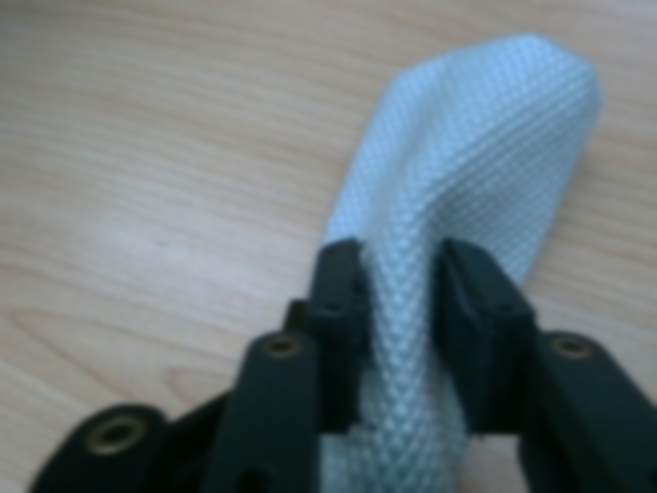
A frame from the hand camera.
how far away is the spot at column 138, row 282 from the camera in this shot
Roughly 13.4 centimetres

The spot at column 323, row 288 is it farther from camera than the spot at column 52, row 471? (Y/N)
Y

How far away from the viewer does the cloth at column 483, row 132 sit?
Roughly 9.4 centimetres

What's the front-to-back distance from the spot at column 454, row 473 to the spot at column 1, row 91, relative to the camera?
Roughly 8.0 centimetres

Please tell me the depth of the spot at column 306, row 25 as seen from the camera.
Roughly 17.6 centimetres

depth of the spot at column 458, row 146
Roughly 9.3 centimetres

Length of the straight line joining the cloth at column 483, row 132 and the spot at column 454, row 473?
Roughly 7.2 centimetres

